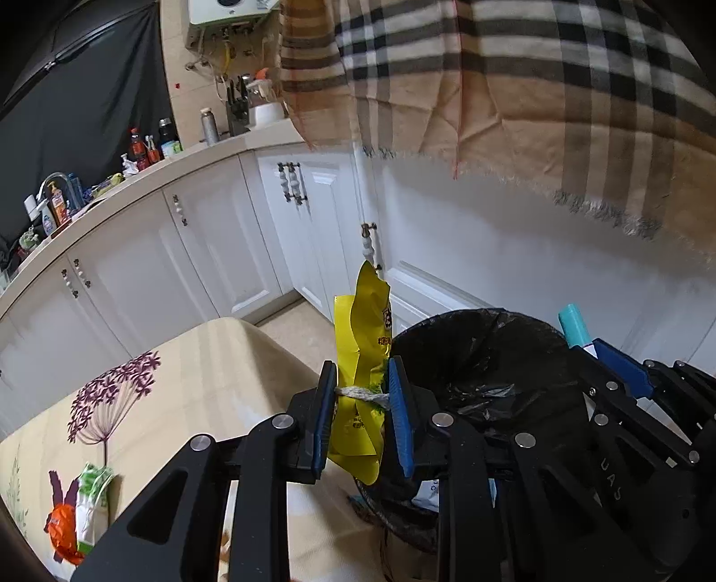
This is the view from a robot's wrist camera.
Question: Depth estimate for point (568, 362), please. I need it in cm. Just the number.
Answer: 12.9

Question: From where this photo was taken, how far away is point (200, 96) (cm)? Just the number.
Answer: 91.3

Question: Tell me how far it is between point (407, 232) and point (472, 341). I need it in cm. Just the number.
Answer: 21.4

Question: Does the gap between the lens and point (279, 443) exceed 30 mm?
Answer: yes

